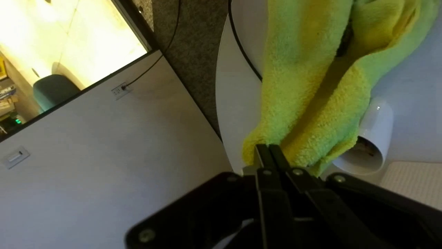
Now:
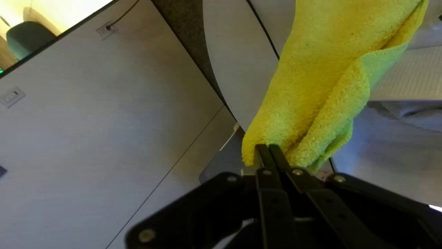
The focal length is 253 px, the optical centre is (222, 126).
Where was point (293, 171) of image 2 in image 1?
on the gripper
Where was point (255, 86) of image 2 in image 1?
hidden
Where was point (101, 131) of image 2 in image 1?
[103, 193]
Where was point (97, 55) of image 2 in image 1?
[110, 115]
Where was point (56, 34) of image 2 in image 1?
[79, 88]
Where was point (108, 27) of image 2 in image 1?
[123, 88]
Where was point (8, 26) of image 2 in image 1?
[38, 77]
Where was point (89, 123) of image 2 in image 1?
[91, 185]
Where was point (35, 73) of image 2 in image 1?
[44, 132]
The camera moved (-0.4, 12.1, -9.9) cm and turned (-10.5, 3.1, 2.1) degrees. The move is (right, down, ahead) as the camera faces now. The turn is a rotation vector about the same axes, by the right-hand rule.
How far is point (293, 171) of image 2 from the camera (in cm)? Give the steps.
Same point in image 1: it moves with the camera, so can't triangulate
Depth ≈ 12.8 cm
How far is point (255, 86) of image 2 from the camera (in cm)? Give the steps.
Same point in image 1: hidden, so can't triangulate
Depth ≈ 85.3 cm
